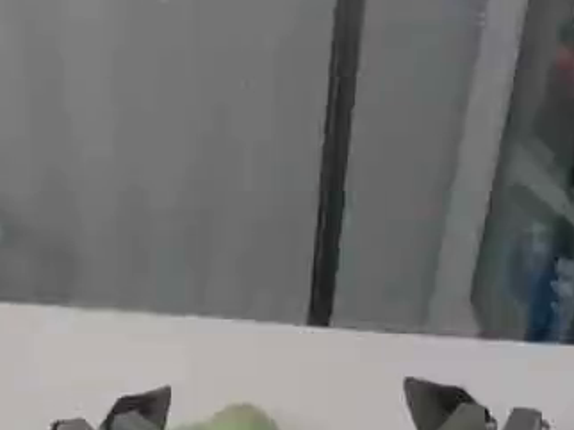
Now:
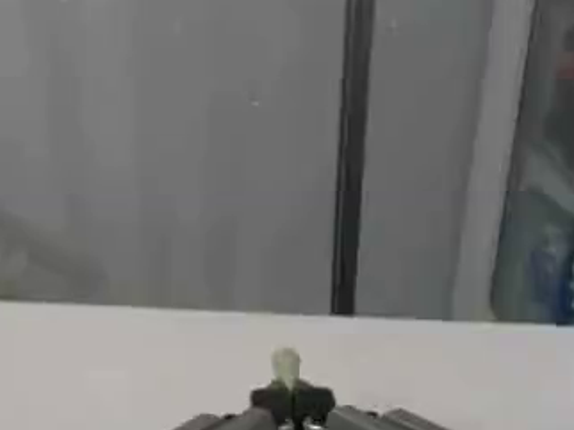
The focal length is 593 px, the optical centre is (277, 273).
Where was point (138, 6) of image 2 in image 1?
out of view
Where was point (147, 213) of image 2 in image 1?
[125, 193]
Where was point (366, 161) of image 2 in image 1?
[351, 148]
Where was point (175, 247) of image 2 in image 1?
[153, 229]
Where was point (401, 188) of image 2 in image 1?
[386, 177]
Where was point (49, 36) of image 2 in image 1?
[26, 4]
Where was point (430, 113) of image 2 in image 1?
[418, 102]
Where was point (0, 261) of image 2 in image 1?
out of view
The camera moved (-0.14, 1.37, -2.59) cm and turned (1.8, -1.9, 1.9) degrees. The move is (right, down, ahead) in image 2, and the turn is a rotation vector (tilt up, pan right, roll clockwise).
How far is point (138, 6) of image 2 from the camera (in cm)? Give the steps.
In image 1: out of view, so can't triangulate
Depth by eye ≈ 130.2 cm
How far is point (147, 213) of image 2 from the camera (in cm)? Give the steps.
In image 1: (125, 193)
Lens distortion: small
Corrected for the turn = (125, 193) rotated by (-1.8, 1.9, -1.9) degrees = (144, 217)
Shift in y = 217 − 213 = 4 px, too small to triangulate
Depth by eye ≈ 151.2 cm
